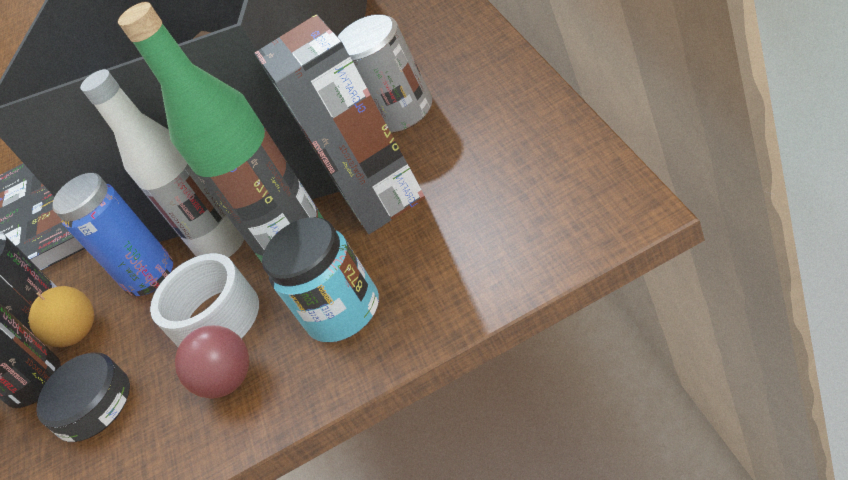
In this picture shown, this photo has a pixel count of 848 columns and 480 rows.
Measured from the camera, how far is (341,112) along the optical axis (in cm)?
86.1

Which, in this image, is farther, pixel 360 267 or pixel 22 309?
pixel 22 309

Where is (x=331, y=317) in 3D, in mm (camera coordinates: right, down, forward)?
(-81, 68, 835)

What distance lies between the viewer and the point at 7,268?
1.00m

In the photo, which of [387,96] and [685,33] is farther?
[387,96]

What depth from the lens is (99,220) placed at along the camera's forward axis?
0.94 metres

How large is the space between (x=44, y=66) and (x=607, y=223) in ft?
2.15

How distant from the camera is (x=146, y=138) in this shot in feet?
3.00

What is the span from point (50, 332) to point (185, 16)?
1.774 feet

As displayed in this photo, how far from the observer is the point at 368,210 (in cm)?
93.3

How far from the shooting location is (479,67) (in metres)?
1.07

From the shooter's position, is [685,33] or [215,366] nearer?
[685,33]

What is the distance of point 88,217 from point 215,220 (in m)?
0.12

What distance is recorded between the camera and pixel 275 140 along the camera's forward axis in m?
0.97

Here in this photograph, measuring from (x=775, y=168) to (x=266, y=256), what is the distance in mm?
436

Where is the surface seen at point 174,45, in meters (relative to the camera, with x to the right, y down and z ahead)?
(-0.208, -0.162, 0.792)

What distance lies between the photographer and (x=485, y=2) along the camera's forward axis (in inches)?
45.74
